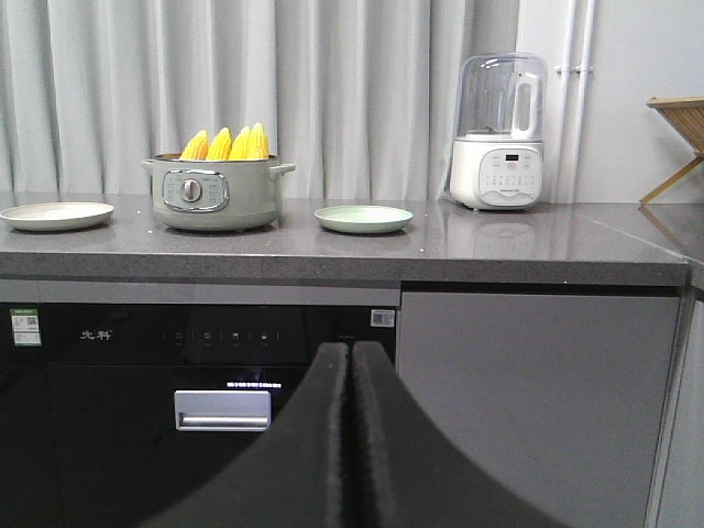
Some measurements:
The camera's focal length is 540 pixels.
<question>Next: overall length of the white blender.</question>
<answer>35.9 centimetres.</answer>
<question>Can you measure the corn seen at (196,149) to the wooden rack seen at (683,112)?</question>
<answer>113.4 centimetres.</answer>
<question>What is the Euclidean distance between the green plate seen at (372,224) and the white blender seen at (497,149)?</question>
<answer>43.5 centimetres.</answer>
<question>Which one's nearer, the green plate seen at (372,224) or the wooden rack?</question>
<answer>The green plate.</answer>
